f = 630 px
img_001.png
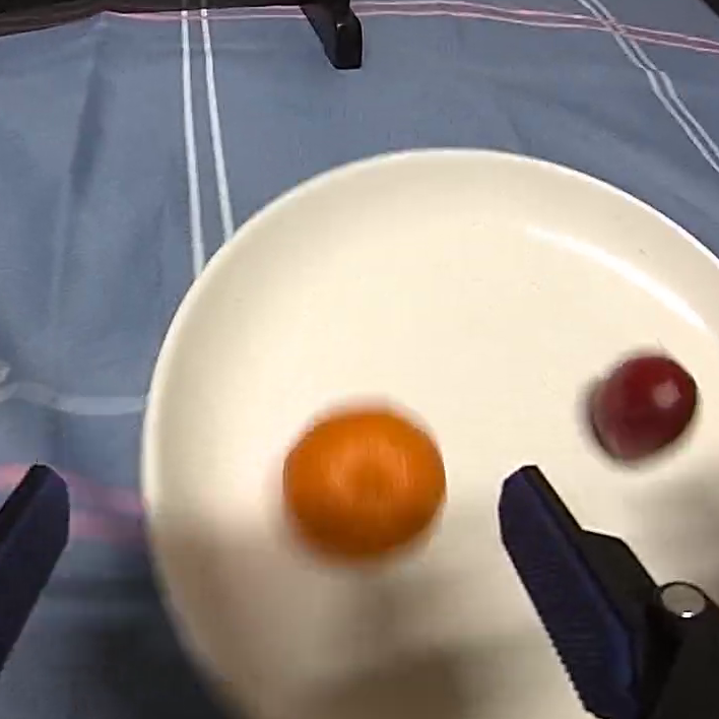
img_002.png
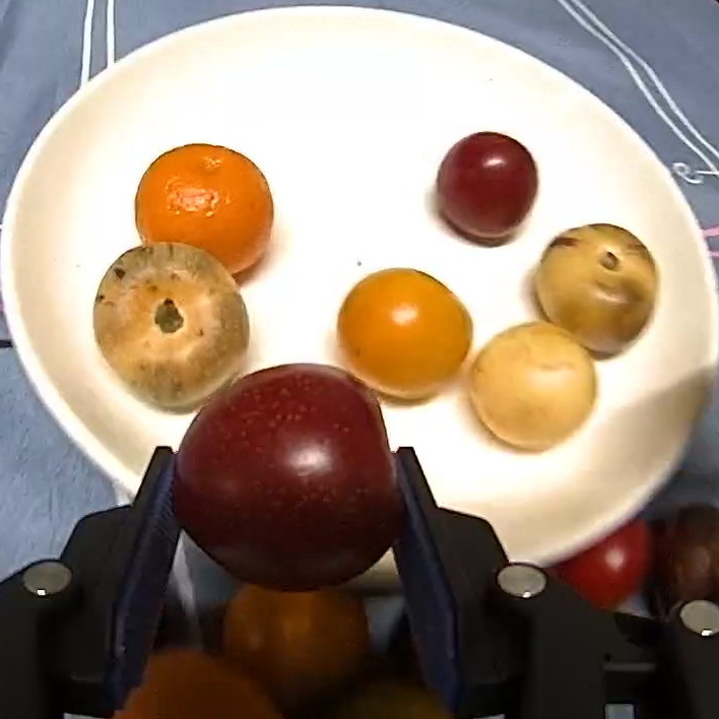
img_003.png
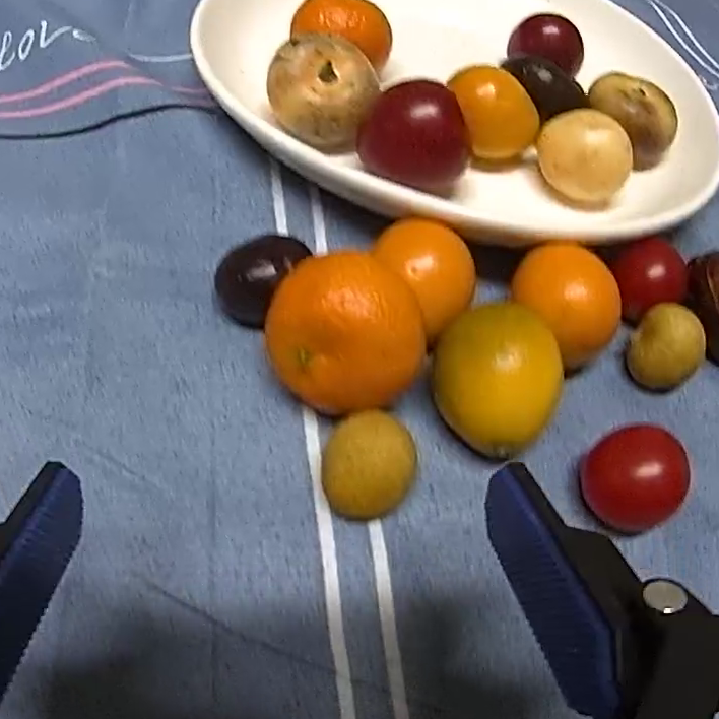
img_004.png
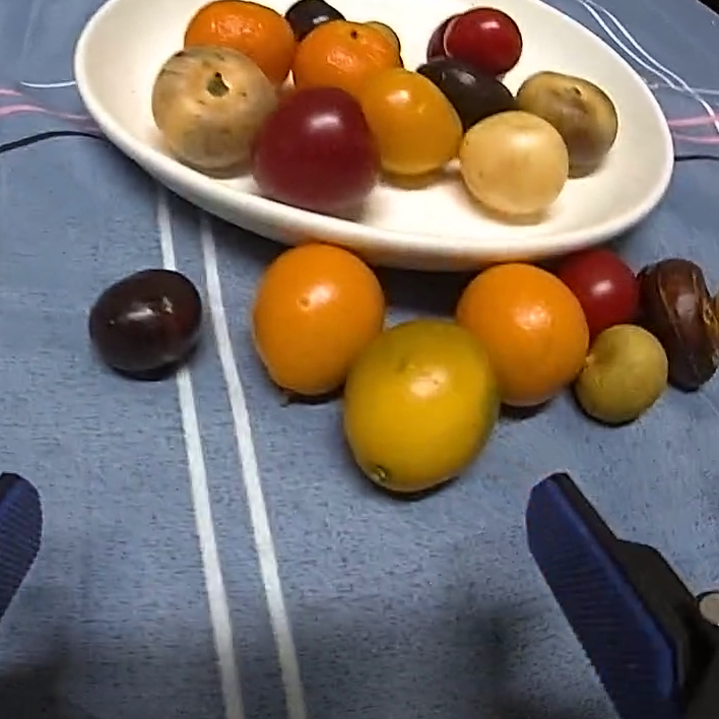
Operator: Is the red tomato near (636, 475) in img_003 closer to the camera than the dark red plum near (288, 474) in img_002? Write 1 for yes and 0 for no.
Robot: 0
